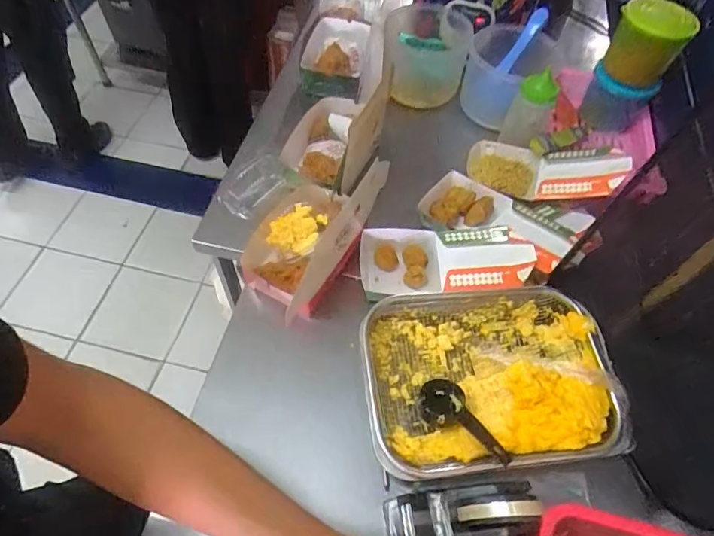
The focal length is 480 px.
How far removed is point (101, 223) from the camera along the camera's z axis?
5.189 feet

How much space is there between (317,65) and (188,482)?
0.754 meters

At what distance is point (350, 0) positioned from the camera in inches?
39.40

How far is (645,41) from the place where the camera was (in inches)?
30.57

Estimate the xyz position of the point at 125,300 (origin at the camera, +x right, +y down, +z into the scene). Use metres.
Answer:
(-0.765, 0.108, 1.574)

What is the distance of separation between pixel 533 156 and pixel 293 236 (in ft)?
1.431

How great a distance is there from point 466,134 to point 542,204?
0.282 metres

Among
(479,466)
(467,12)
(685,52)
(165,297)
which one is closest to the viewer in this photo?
(479,466)

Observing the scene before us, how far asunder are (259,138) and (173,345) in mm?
887

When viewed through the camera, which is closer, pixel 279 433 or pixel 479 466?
pixel 479 466

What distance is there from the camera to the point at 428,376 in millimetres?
617

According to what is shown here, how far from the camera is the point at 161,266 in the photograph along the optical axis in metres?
1.563

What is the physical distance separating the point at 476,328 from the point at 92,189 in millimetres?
1518

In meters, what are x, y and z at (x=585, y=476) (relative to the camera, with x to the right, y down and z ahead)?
(0.278, 0.254, 0.580)

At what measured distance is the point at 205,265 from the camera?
1.563 metres

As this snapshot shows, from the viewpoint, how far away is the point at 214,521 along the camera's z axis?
0.349m

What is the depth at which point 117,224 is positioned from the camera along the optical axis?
1.585 meters

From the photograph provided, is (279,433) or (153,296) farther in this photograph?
(153,296)

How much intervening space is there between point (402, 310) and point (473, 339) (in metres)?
0.110

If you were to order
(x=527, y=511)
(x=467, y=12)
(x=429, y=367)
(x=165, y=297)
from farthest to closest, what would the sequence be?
(x=165, y=297), (x=467, y=12), (x=429, y=367), (x=527, y=511)

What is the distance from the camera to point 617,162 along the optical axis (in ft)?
2.366

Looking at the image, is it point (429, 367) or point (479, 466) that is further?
point (429, 367)

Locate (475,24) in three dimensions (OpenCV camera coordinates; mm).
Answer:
(224, -461, 902)
